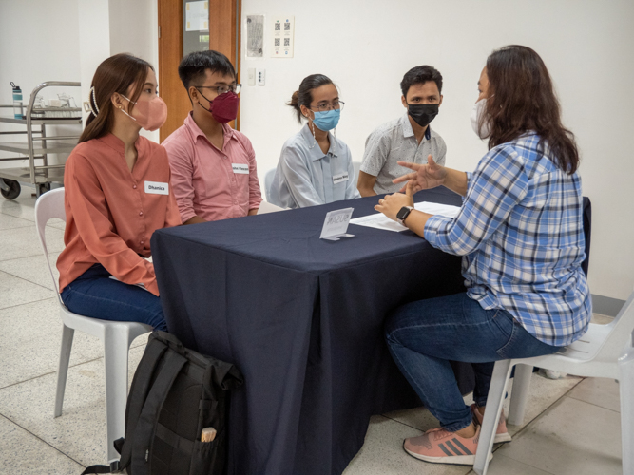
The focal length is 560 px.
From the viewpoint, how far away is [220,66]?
229 cm

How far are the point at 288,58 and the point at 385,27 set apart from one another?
3.00 feet

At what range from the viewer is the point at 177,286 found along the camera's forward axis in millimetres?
1528

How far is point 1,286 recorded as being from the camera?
3.16 m

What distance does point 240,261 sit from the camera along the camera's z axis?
1.34 meters

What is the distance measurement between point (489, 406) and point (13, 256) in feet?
11.0

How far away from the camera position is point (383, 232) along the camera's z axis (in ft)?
5.41

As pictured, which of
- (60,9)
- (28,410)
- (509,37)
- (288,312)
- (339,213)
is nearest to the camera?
(288,312)

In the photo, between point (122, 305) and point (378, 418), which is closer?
point (122, 305)

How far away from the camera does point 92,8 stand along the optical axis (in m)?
5.19

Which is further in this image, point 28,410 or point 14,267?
point 14,267

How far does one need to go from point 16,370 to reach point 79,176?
101 cm

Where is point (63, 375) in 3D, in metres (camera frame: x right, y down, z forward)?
(-0.85, 0.46, 1.86)

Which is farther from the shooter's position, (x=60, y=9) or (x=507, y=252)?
(x=60, y=9)

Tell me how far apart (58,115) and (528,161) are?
5.41 meters

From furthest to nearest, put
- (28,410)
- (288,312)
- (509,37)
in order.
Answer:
(509,37) > (28,410) > (288,312)

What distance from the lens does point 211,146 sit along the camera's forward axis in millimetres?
2322

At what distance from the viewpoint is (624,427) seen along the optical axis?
1.44 m

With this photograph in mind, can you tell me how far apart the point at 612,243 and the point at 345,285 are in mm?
2458

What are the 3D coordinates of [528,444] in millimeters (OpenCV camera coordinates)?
(708, 691, 1855)

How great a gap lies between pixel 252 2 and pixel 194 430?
13.5 ft

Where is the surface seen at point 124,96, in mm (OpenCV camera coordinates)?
(-635, -465, 1828)

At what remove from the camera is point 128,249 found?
1682mm
